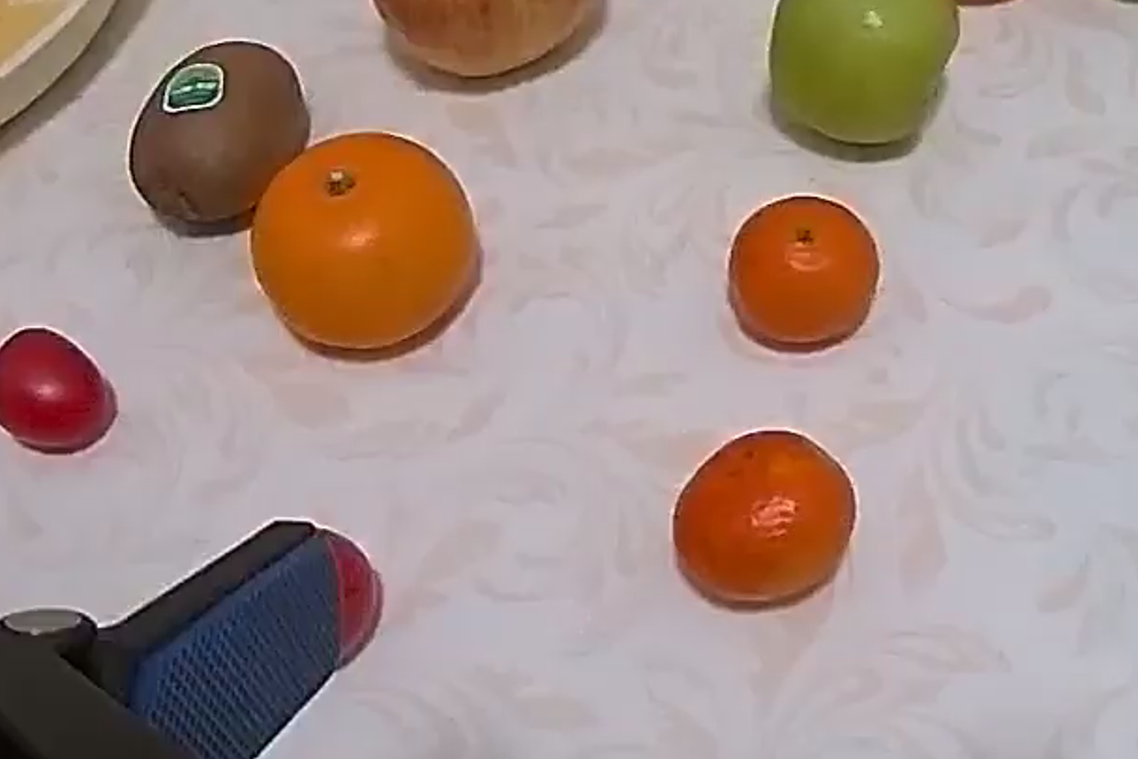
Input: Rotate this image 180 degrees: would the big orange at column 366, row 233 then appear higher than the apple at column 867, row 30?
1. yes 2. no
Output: 1
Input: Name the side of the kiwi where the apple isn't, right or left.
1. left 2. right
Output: 1
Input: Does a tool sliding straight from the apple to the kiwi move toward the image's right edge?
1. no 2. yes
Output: 1
